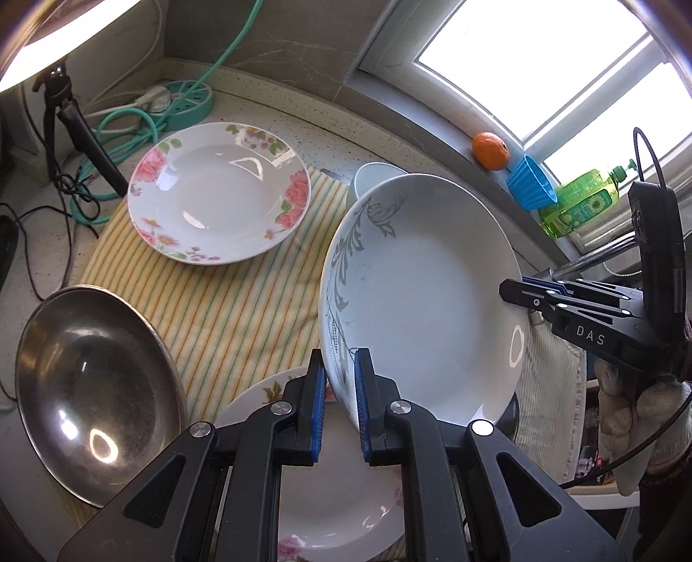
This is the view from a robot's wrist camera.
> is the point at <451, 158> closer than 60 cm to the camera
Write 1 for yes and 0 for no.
1
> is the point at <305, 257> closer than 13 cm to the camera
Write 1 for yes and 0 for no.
0
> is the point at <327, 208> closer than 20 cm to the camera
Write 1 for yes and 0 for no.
0
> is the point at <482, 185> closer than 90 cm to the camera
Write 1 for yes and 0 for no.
1
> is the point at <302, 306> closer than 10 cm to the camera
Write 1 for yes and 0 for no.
0
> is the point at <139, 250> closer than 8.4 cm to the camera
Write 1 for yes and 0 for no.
0
